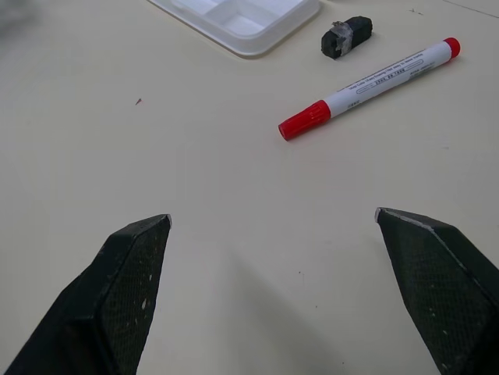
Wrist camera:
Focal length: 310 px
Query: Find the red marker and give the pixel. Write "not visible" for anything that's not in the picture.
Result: [366, 86]
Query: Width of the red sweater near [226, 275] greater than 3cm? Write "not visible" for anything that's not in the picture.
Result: not visible
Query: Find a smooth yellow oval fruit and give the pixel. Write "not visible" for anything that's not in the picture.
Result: not visible
